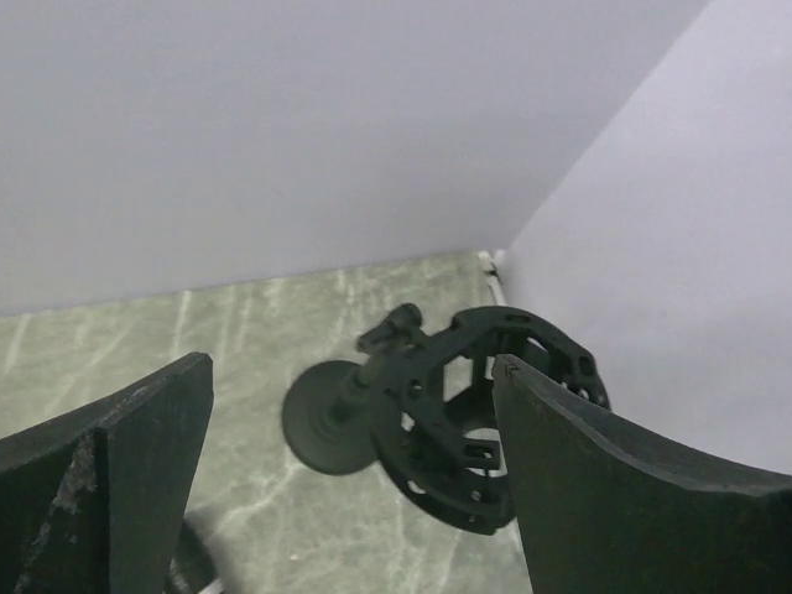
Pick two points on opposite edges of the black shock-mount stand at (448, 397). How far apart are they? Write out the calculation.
Real span ≈ 9.9 cm
Opposite edges: (408, 498), (486, 307)
Apparent span = sqrt((486 - 408)^2 + (498 - 307)^2) = 206 px
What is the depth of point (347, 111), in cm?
37.3
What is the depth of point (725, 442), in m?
0.379
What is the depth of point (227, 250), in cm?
50.6
